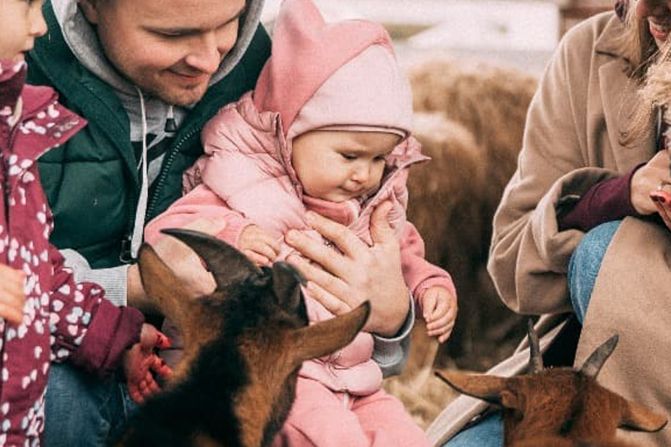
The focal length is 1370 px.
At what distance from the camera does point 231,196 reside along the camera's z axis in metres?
3.23

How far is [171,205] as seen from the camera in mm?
3294

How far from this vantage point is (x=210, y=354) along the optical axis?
2.33m

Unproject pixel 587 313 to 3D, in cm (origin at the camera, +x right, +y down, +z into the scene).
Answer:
(64, 23, 347)

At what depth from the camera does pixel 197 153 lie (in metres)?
3.43

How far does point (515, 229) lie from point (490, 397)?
53.6 inches

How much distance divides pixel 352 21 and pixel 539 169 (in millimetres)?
980

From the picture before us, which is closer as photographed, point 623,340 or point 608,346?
point 608,346

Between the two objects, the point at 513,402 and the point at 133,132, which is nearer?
the point at 513,402

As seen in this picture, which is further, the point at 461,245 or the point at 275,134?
the point at 461,245

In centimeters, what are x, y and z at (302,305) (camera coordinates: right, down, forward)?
(-6, 15, 248)

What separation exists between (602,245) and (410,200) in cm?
232

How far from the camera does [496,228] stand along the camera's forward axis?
4.12m

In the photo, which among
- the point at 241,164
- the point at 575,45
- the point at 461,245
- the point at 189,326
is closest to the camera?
the point at 189,326

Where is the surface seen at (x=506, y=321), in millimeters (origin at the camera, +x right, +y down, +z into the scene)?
(771, 445, 6172)

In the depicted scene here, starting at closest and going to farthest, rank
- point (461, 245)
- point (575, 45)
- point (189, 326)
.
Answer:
point (189, 326) → point (575, 45) → point (461, 245)

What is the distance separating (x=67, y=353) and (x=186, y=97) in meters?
0.69

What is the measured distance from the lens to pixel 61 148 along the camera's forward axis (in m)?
3.17

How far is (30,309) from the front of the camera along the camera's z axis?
254 centimetres

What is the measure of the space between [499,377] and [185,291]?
2.24ft

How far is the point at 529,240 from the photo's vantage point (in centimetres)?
382

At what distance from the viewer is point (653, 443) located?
3.43 metres

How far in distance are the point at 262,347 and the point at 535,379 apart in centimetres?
61
